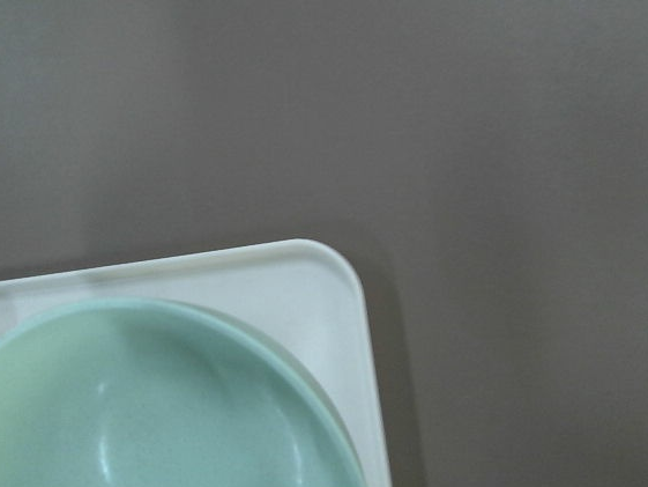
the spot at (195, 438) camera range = 20.8 centimetres
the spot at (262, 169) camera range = 30.3 centimetres
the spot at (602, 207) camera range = 25.1 centimetres
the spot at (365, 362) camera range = 28.3 centimetres
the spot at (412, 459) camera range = 27.8 centimetres
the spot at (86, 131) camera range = 33.9 centimetres
